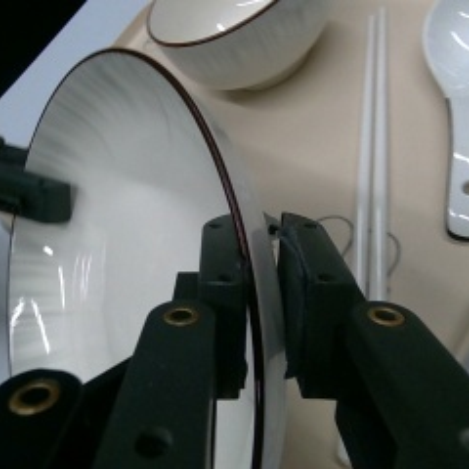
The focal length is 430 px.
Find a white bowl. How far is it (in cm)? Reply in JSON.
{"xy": [235, 43], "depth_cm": 22.1}
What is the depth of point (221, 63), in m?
0.233
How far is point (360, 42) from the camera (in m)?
0.258
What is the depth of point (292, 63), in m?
0.249
